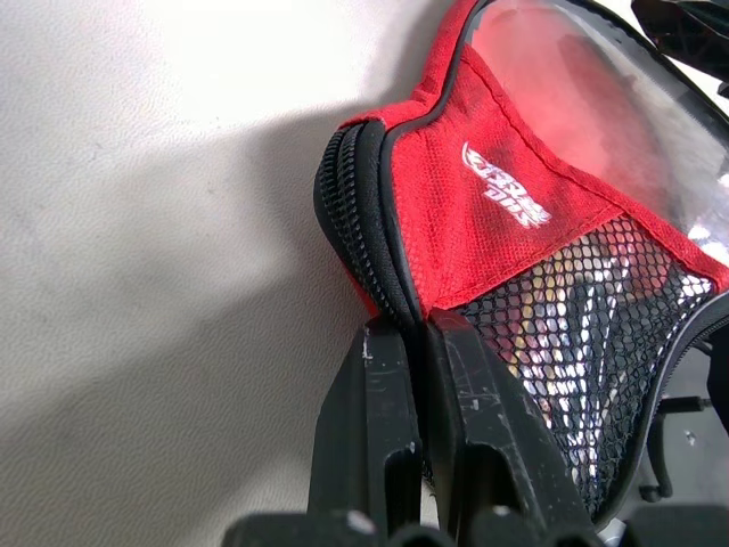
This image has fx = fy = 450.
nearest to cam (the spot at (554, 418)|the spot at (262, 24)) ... The spot at (554, 418)
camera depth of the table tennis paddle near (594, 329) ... 4.8 in
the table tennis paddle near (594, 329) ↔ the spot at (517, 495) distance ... 3.1 in
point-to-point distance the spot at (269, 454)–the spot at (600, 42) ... 8.7 in
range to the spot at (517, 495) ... 2.2 in
